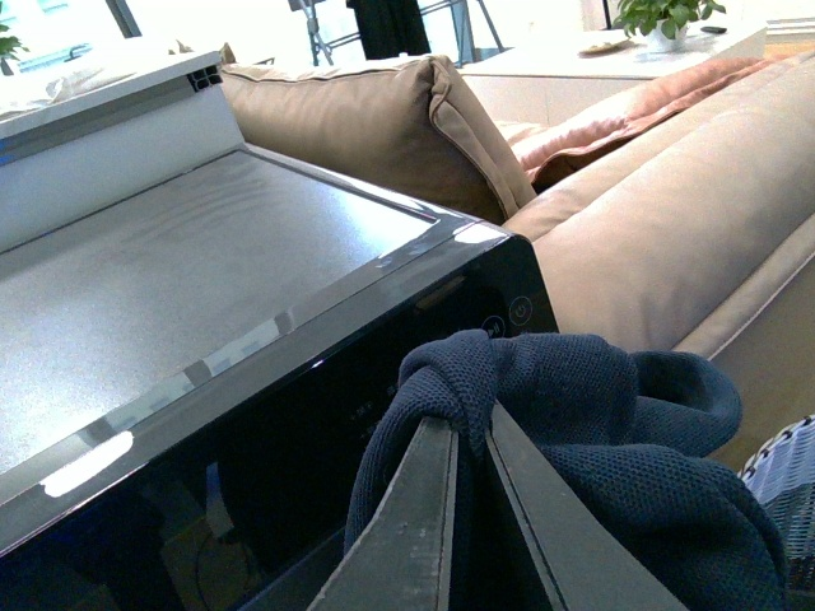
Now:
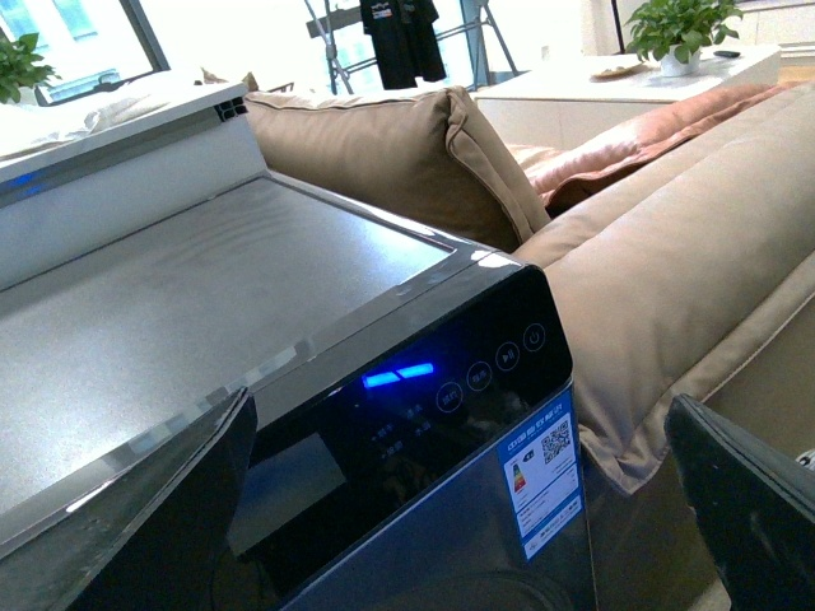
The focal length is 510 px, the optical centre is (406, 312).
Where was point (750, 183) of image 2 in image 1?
[739, 156]
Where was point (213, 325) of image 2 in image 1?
[184, 301]
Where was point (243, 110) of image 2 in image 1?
[218, 79]
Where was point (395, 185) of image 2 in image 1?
[377, 158]
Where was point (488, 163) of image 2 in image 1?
[473, 135]
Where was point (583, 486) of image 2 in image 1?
hidden
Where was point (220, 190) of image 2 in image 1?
[196, 164]
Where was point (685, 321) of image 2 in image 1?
[673, 295]
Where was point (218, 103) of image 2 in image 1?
[190, 72]
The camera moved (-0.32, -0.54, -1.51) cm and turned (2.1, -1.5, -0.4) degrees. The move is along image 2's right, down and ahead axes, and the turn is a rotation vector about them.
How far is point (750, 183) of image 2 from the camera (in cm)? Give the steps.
In image 1: (739, 156)
Lens distortion: small
Without the rotation = (739, 156) rotated by (-2.1, 1.5, 0.4) degrees = (756, 176)
Shift in y = 176 − 183 = -7 px, too small to triangulate
Depth by eye ≈ 59.5 cm
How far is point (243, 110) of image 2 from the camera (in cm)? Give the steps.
In image 1: (218, 79)
Lens distortion: small
Without the rotation = (218, 79) rotated by (-2.1, 1.5, 0.4) degrees = (237, 102)
Shift in y = 102 − 110 = -8 px, too small to triangulate
Depth by eye ≈ 70.4 cm
